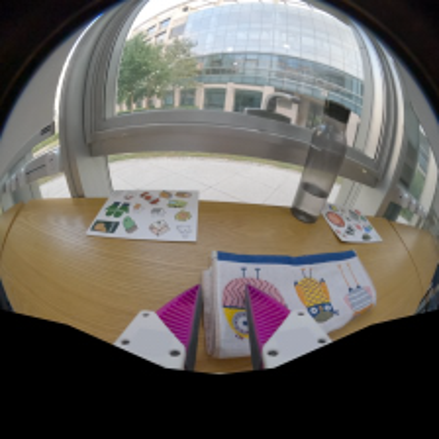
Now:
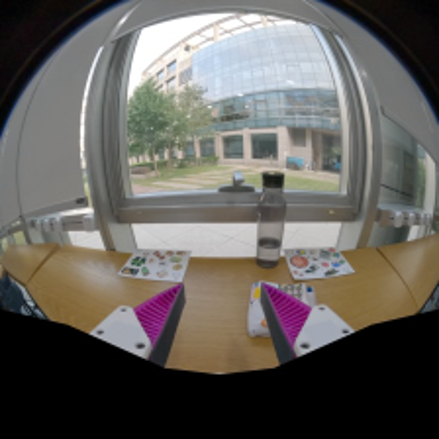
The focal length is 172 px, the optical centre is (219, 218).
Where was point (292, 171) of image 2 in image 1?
hidden
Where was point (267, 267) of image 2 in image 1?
[305, 221]
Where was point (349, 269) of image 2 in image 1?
[378, 237]
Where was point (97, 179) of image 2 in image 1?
[71, 95]
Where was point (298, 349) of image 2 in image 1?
on the gripper
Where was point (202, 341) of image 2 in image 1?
hidden
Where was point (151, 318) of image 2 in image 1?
on the gripper
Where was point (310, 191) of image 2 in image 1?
hidden
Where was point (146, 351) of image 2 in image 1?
on the gripper
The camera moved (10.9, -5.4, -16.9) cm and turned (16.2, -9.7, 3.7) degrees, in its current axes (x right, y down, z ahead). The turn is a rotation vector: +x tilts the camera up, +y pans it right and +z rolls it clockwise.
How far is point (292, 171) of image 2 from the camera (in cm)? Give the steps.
Same point in image 1: hidden, so can't triangulate
Estimated depth ≈ 51.8 cm
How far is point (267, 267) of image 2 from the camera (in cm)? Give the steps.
Same point in image 1: (305, 221)
Lens distortion: too large to triangulate
Estimated depth ≈ 44.6 cm
